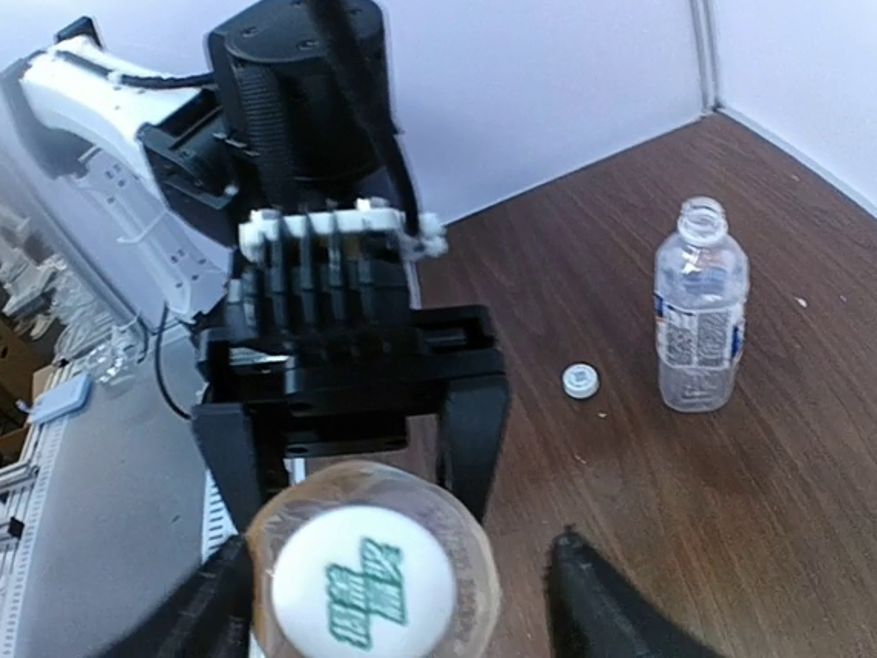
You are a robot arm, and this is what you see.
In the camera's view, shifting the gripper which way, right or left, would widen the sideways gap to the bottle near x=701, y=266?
left
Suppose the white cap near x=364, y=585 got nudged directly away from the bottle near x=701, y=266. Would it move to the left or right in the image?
left
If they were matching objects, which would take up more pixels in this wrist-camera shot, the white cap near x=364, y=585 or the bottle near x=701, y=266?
the white cap
